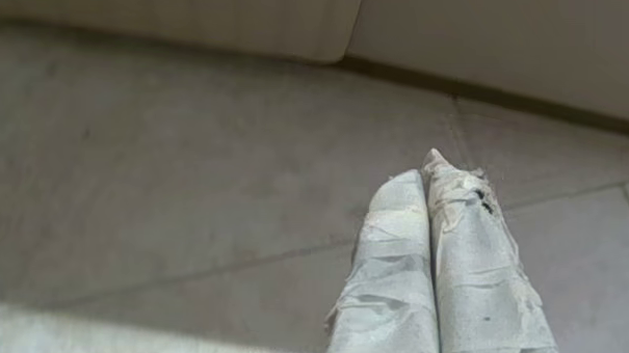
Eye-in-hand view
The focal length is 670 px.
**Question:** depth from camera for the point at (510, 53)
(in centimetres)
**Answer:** 75.7 centimetres

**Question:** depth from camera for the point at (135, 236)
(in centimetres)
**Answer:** 73.4 centimetres

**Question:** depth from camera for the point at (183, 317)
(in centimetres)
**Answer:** 70.4 centimetres

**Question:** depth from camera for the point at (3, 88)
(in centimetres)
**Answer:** 78.8 centimetres

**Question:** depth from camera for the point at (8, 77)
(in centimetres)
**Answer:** 79.5 centimetres

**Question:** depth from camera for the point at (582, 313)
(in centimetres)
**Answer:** 77.1 centimetres

